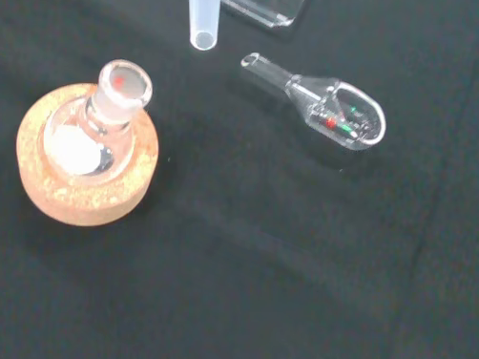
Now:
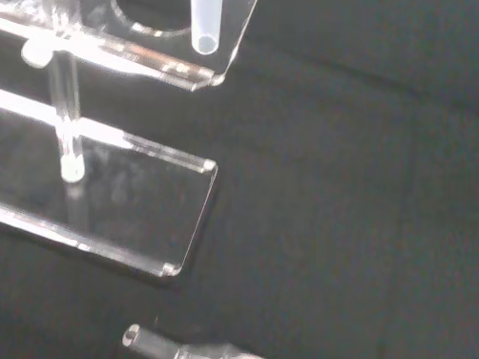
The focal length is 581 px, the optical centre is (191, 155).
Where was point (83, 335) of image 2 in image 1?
[206, 56]
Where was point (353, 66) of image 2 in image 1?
out of view
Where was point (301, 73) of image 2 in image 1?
out of view
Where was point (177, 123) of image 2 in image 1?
out of view
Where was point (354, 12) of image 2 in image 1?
out of view
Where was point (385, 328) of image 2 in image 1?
[466, 99]
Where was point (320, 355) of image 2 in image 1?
[408, 108]
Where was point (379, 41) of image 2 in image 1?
out of view
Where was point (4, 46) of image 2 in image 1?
out of view
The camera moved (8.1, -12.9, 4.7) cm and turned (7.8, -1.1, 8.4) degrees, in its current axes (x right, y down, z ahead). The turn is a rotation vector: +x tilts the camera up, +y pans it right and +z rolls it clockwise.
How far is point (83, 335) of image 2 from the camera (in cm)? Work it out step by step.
Same point in image 1: (206, 56)
Lens distortion: small
Corrected for the turn = (206, 56) rotated by (-7.8, 1.1, -8.4) degrees = (208, 134)
Disparity in y = 134 - 335 = -201 px
Pixels from centre = 134 - 155 = -21 px
Depth = (focal length * move down - pixels from centre * move ahead) / disparity = (581 * (-12.9) - (-21) * 4.7) / (-201) = (-7494.9 - (-98.7)) / (-201) = -7396.2 / (-201) = 36.8 cm
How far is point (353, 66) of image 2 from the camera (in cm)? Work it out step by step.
Same point in image 1: out of view, so can't triangulate
Estimated depth: about 53.8 cm
